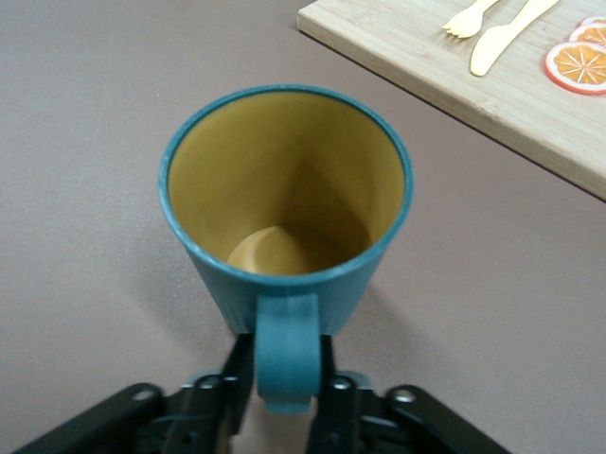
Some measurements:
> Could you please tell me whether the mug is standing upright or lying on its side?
The mug is standing upright.
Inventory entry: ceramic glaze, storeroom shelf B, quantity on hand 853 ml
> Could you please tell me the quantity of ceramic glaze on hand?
The quantity of ceramic glaze on hand is 853 ml.
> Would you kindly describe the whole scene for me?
A blue mug with a yellowish interior is on a plain greyish surface, with black gripper fingers at its handle. In the upper right corner, a light wooden board holds a pale fork and knife along with some orange citrus slices.
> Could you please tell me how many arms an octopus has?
Eight arms.
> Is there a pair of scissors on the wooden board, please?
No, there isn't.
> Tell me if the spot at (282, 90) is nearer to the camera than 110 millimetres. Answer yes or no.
no
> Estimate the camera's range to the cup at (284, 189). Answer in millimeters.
184 millimetres
